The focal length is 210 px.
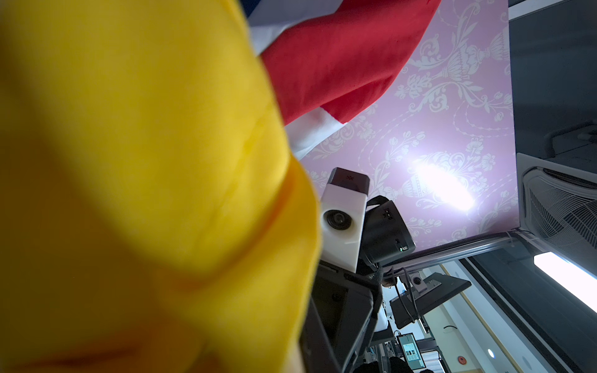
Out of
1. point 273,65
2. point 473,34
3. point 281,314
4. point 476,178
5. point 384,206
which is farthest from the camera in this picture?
point 476,178

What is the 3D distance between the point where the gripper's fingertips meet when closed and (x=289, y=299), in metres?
0.029

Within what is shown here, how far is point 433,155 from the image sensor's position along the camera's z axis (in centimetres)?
62.5

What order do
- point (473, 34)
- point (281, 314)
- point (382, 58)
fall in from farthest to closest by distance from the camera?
point (473, 34), point (382, 58), point (281, 314)

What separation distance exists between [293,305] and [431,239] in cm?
82.2

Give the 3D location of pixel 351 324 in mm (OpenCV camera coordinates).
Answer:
(39, 92, 145)

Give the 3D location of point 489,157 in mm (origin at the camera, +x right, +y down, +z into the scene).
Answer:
(570, -71, 618)

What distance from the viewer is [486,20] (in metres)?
0.504

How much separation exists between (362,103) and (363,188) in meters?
0.077

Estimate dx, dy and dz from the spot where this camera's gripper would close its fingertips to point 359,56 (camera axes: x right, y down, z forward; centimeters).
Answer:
(4.8, -14.0, 6.2)

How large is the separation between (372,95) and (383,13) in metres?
0.053

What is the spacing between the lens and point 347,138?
624 millimetres

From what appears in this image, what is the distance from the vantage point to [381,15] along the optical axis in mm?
149

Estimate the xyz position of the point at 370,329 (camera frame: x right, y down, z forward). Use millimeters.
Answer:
(66, 121, 186)

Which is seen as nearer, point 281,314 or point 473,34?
point 281,314

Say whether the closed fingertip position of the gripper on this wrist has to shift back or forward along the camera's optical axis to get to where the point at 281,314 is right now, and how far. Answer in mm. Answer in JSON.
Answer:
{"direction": "back", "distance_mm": 27}

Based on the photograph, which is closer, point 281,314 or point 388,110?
point 281,314

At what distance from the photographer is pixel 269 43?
0.134 m

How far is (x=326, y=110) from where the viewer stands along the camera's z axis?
18.1cm

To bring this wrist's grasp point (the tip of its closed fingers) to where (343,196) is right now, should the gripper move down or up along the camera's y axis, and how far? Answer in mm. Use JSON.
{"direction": "up", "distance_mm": 42}

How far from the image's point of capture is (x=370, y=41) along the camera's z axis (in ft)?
0.509

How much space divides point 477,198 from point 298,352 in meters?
0.829

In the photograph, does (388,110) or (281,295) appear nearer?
(281,295)

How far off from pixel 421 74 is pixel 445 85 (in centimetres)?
7.1

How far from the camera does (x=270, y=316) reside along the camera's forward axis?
0.068 m

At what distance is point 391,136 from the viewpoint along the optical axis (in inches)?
24.18

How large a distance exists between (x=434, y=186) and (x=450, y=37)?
0.380 metres
